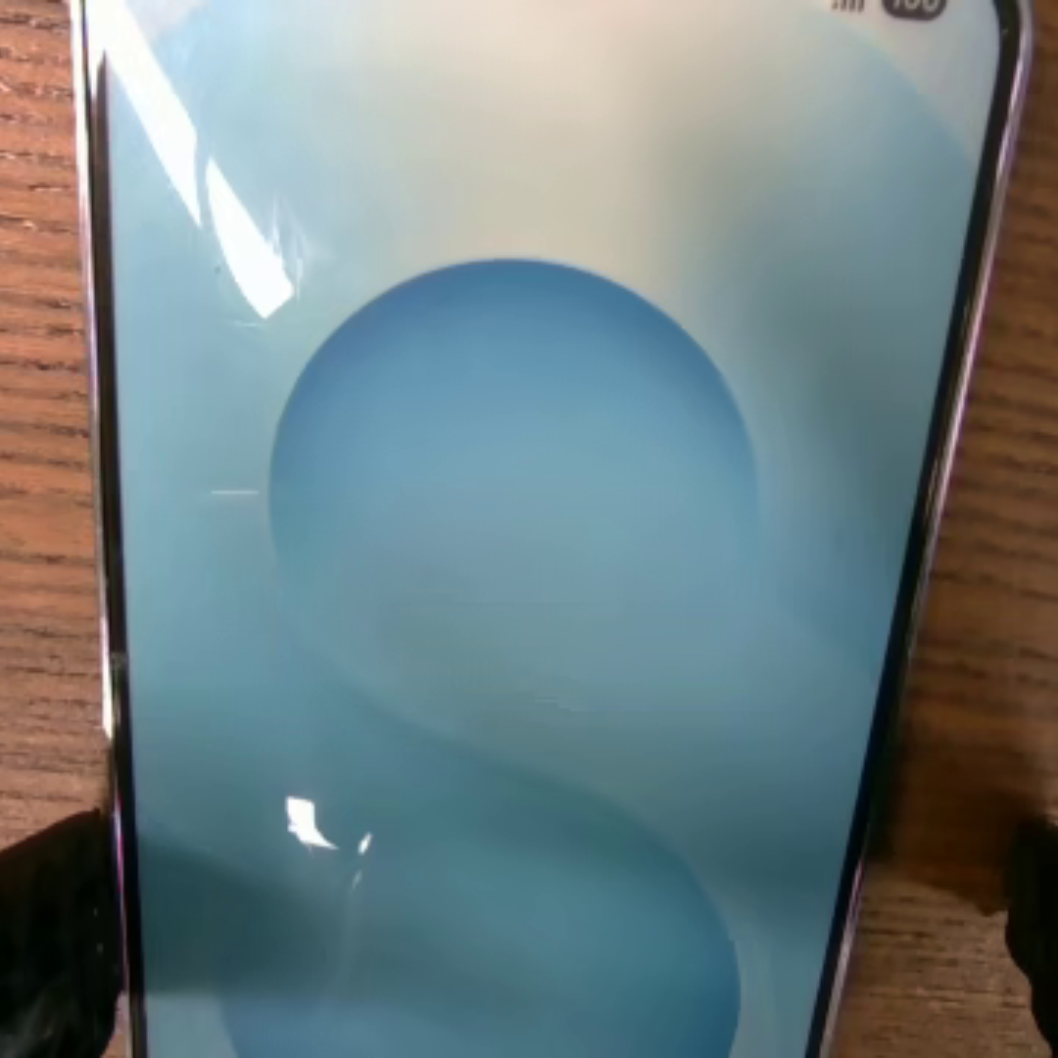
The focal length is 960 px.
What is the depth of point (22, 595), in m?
0.090
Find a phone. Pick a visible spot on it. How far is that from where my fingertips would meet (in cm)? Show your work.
Where the fingertips would meet: pixel (579, 870), depth ≈ 9.5 cm
Phone: pixel (539, 260), depth ≈ 8.0 cm
Forward = object depth - fingertip depth = 8.0 - 9.5 = -1.5 cm
Right of the fingertips ≈ -0.3 cm
Down from the fingertips ≈ -5.6 cm
Distance = √(forward² + right² + down²) = √((-1.5)² + (-0.3)² + (-5.6)²) = 5.8 cm
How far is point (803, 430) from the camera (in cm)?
8.5
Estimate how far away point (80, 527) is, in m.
0.089
